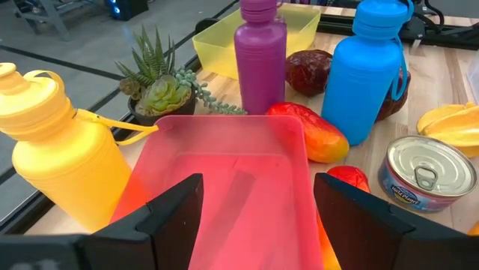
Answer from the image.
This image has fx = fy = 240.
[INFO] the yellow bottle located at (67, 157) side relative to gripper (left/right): left
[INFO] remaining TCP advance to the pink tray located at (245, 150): 22.3 centimetres
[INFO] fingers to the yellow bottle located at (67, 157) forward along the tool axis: 7.1 centimetres
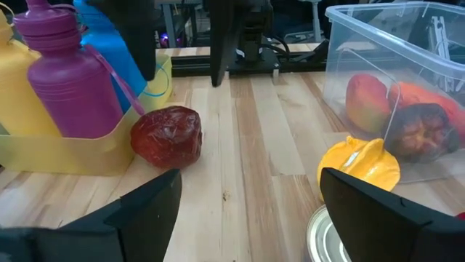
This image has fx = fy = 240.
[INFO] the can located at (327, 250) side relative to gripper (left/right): right
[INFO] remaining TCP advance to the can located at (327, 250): 3.9 centimetres
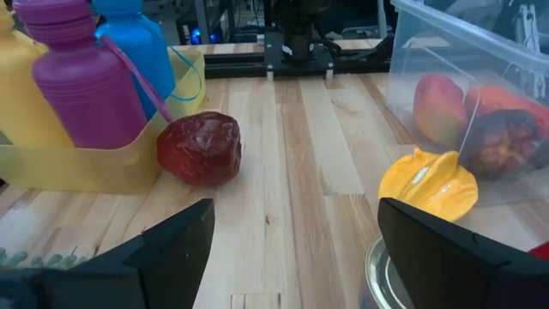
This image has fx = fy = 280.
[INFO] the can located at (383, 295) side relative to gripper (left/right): right
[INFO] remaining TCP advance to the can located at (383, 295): 3.4 centimetres
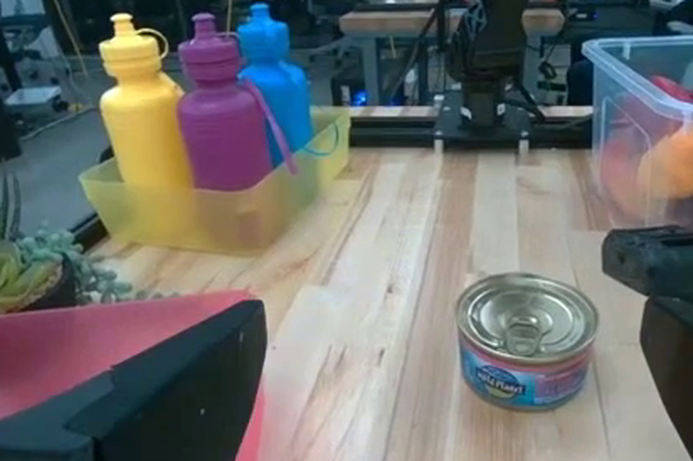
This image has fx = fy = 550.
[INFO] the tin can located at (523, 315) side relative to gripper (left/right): right
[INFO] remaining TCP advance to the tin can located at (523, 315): 20.1 centimetres
